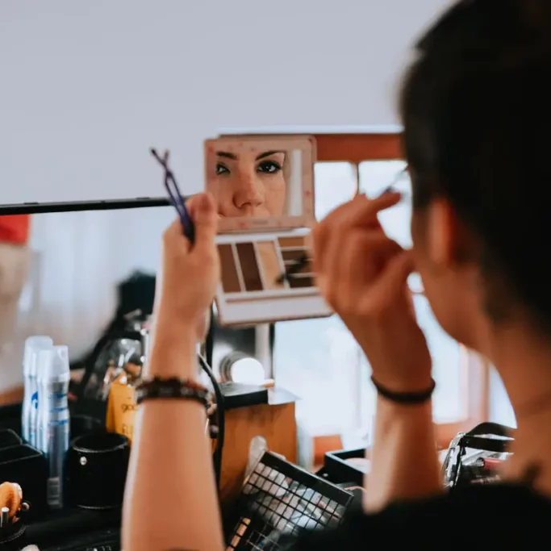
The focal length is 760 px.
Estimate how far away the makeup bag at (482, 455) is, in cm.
91.6
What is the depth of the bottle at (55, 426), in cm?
108.1
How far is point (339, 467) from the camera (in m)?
1.14
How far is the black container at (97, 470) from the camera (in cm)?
105.1
